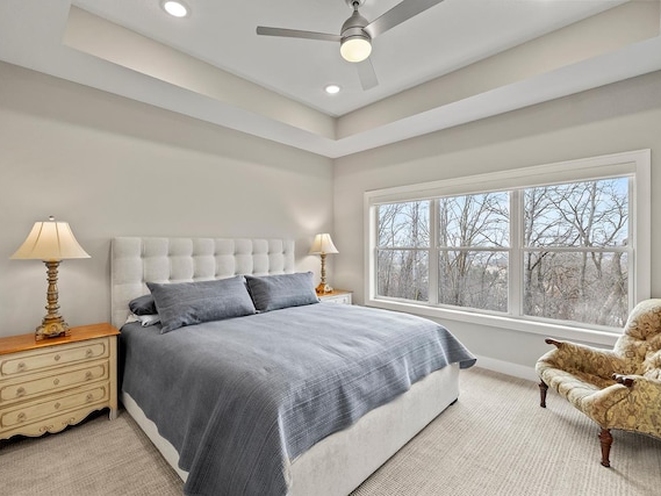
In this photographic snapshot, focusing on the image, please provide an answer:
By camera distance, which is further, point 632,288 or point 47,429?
point 632,288

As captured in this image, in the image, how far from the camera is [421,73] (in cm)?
312

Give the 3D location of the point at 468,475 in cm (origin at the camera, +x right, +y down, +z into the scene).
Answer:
(81, 134, 192)

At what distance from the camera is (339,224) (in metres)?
4.96

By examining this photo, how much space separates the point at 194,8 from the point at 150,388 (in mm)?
2604

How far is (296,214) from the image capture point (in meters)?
4.48

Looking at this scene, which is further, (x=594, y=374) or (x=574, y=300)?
(x=574, y=300)

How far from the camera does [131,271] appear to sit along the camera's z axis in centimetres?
284

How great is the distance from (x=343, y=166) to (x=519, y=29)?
273 cm

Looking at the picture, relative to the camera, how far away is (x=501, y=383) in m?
3.18

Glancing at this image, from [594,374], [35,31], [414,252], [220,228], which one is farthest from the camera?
[414,252]

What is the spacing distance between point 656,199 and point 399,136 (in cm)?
242

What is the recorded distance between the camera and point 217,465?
145cm

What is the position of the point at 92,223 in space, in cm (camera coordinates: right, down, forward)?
(-207, -21, 275)

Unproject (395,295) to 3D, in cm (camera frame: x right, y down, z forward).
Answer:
(90, 66, 452)

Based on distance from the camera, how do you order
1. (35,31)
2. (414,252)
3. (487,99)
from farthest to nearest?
(414,252), (487,99), (35,31)

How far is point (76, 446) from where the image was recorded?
2.11 meters

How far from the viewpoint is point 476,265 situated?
12.4ft

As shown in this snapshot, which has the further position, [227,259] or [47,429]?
[227,259]

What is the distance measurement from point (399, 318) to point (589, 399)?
1.29 meters

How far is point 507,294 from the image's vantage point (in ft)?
11.6

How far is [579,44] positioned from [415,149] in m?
1.81

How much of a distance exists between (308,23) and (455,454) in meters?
3.18
